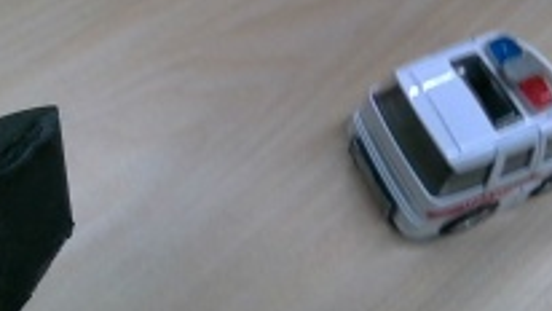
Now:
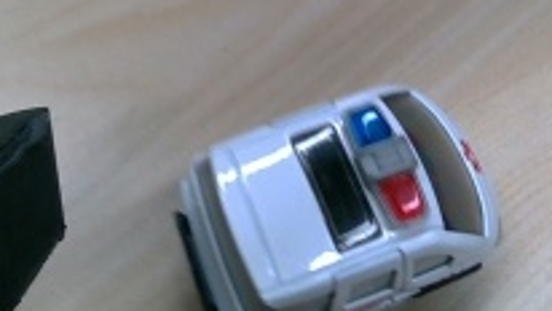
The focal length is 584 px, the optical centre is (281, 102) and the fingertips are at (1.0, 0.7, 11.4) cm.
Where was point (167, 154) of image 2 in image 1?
[327, 105]
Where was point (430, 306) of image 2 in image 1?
[538, 210]
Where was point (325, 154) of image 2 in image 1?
[477, 70]
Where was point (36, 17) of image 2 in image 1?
[208, 14]
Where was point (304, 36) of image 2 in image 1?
[415, 18]
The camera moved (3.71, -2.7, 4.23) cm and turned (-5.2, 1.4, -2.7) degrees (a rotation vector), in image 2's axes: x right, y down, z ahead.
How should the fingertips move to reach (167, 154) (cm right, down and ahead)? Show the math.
Match in image 1: (327, 105)
Lens distortion: small
With the camera's turn undone = (327, 105) rotated by (5.2, -1.4, 2.7) degrees = (314, 54)
Shift in x = 314 - 167 = 147 px
Pixels from centre = 314 - 281 = 33 px
Depth = (focal length · move right - pixels from centre · move ahead) / shift = (584 · 3.71 - 33 · 4.23) / 147 = (2166.64 - 139.59) / 147 = 2027.05 / 147 = 13.8 cm
Right of the camera = (x - centre x) · depth / focal length = (167 - 281) · 13.8 / 584 = -2.7 cm
Down from the camera = (y - centre y) · depth / focal length = (154 - 102) · 13.8 / 584 = 1.2 cm
From the fingertips = (right, down, depth) - fingertips = (-2.7, 1.2, 13.8) - (1.0, 0.7, 11.4) = (-3.7, 0.5, 2.4) cm
Would closing now pinch that exact spot? no
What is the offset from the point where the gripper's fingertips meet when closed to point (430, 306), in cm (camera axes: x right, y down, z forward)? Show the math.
Match in image 1: (538, 210)
Lens distortion: small
With the camera's turn undone = (538, 210) rotated by (5.2, -1.4, 2.7) degrees = (514, 166)
Shift in y = 166 - 306 = -140 px
Pixels from centre = 166 - 102 = 64 px
Depth = (focal length · move down - pixels from centre · move ahead) / shift = (584 · (-2.7) - 64 · 4.23) / (-140) = (-1576.8 - 270.72) / (-140) = -1847.52 / (-140) = 13.2 cm
Right of the camera = (x - centre x) · depth / focal length = (430 - 281) · 13.2 / 584 = 3.4 cm
Down from the camera = (y - centre y) · depth / focal length = (306 - 102) · 13.2 / 584 = 4.6 cm
From the fingertips = (right, down, depth) - fingertips = (3.4, 4.6, 13.2) - (1.0, 0.7, 11.4) = (2.4, 3.9, 1.8) cm
Would closing now pinch that exact spot? no
